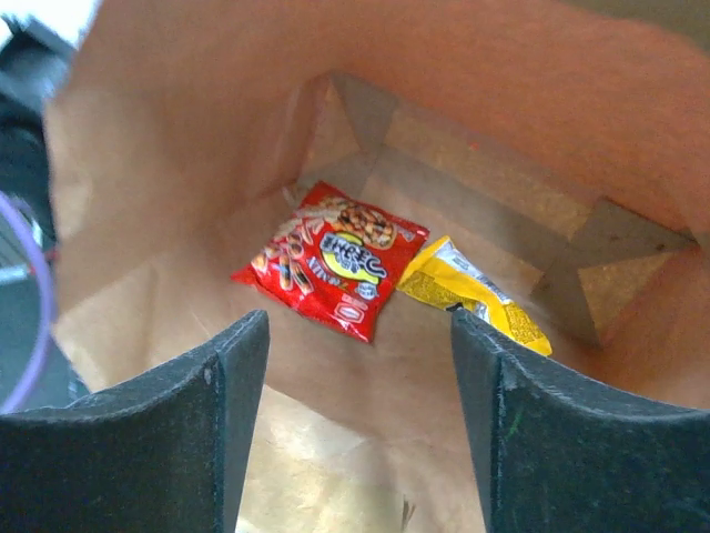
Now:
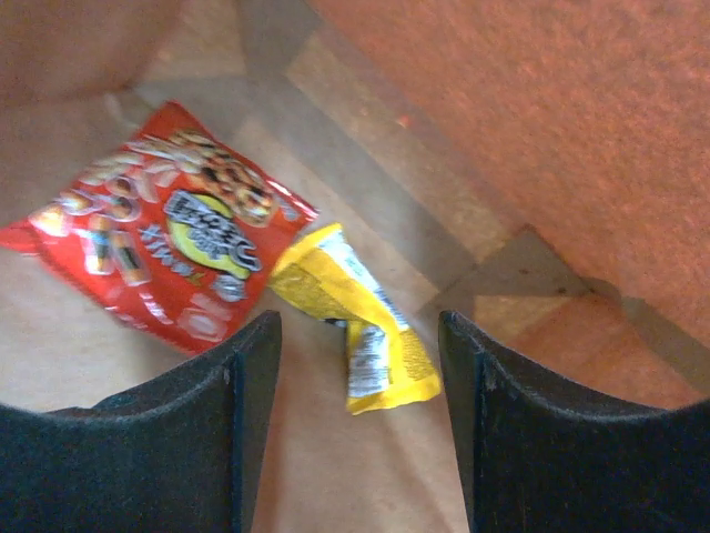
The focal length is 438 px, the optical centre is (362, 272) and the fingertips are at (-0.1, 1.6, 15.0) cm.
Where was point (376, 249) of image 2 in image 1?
[480, 249]
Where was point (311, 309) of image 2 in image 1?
[431, 300]
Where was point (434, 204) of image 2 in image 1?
[516, 201]
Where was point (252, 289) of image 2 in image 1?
[382, 290]
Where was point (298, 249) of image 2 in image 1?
[419, 260]
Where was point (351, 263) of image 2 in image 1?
[458, 261]
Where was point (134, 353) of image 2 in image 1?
[312, 335]
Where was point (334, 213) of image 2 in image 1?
[441, 229]
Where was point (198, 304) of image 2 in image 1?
[345, 301]
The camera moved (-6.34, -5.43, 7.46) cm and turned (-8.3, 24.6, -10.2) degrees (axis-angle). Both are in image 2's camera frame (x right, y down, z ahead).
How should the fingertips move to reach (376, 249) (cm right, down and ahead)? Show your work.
Same point in image 1: (480, 249)
Lens distortion: small
Corrected for the turn = (480, 249) rotated by (8.3, -24.6, 10.2) degrees = (298, 190)
Disparity in x = 298 - 376 = -78 px
Pixels from centre = 298 - 362 = -64 px
Depth = (focal length * move right - pixels from centre * move ahead) / disparity = (438 * (-6.34) - (-64) * 7.46) / (-78) = (-2776.92 - (-477.44)) / (-78) = -2299.48 / (-78) = 29.5 cm
Right of the camera = (x - centre x) * depth / focal length = (376 - 362) * 29.5 / 438 = 0.9 cm
Down from the camera = (y - centre y) * depth / focal length = (249 - 272) * 29.5 / 438 = -1.5 cm
Offset = (right, down, depth) - fingertips = (0.9, -1.5, 29.5) - (-0.1, 1.6, 15.0) = (1.0, -3.1, 14.5) cm
Would the fingertips close on that exact spot? no
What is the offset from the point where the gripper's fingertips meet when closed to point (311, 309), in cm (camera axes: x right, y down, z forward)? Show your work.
Same point in image 1: (431, 300)
Lens distortion: small
Corrected for the turn = (431, 300) rotated by (8.3, -24.6, 10.2) degrees = (240, 230)
Disparity in y = 230 - 309 = -79 px
Pixels from centre = 230 - 272 = -42 px
Depth = (focal length * move down - pixels from centre * move ahead) / disparity = (438 * (-5.43) - (-42) * 7.46) / (-79) = (-2378.34 - (-313.32)) / (-79) = -2065.02 / (-79) = 26.1 cm
Right of the camera = (x - centre x) * depth / focal length = (311 - 362) * 26.1 / 438 = -3.0 cm
Down from the camera = (y - centre y) * depth / focal length = (309 - 272) * 26.1 / 438 = 2.2 cm
Offset = (right, down, depth) - fingertips = (-3.0, 2.2, 26.1) - (-0.1, 1.6, 15.0) = (-2.9, 0.6, 11.1) cm
Would the fingertips close on that exact spot? no
